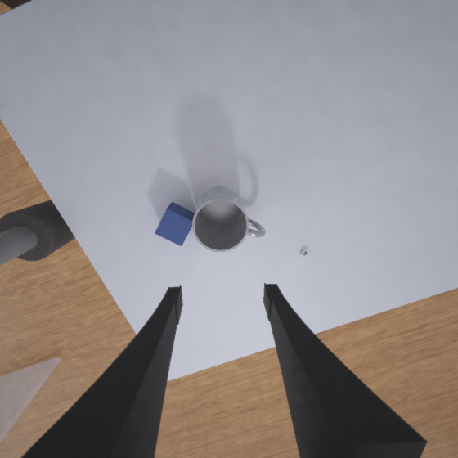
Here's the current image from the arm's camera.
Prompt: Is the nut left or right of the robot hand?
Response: Right

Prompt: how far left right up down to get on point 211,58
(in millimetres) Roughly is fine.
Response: Left: 11 mm; up: 189 mm

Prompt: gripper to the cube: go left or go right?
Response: Left

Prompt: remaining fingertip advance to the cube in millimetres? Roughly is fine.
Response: 249 mm

